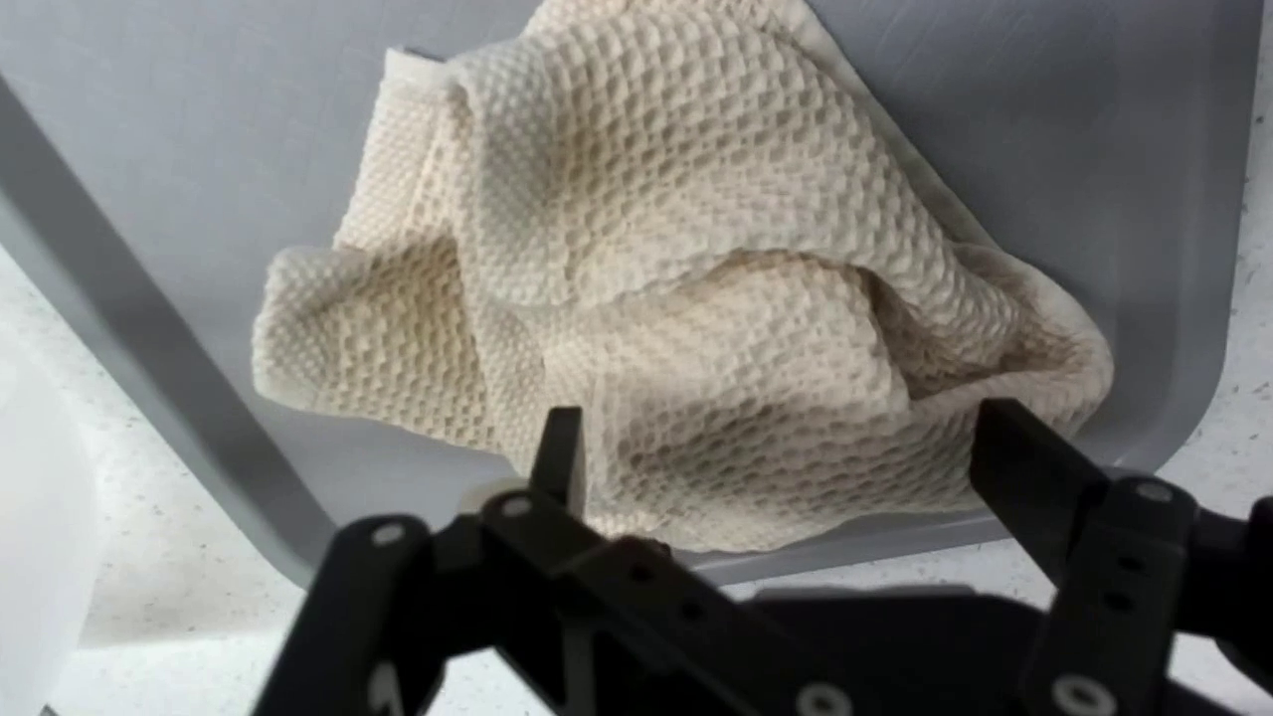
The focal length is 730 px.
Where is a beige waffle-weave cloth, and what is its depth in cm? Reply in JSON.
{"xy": [717, 198], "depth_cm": 15.9}
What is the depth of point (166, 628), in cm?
31.4
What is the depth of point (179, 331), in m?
0.223
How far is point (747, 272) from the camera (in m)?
0.161
